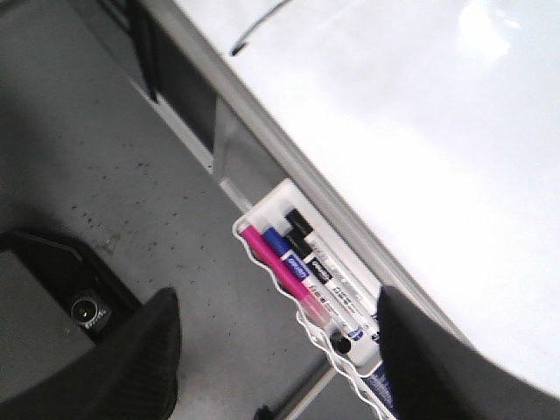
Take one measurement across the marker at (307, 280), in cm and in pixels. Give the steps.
Physical size: about 14.1 cm
Opposite edges: (264, 231), (359, 338)
Apparent size = sqrt((359 - 264)^2 + (338 - 231)^2) = 143 px
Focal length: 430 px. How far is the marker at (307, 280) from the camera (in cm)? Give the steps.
Distance from the camera = focal length * physical size / apparent size = 430 * 14.1 / 143 = 42.4 cm
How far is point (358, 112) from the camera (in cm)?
26.1
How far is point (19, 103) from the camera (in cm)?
106.7
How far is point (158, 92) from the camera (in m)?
0.656
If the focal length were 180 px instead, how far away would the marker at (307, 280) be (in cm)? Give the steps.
Distance from the camera = focal length * physical size / apparent size = 180 * 14.1 / 143 = 17.7 cm
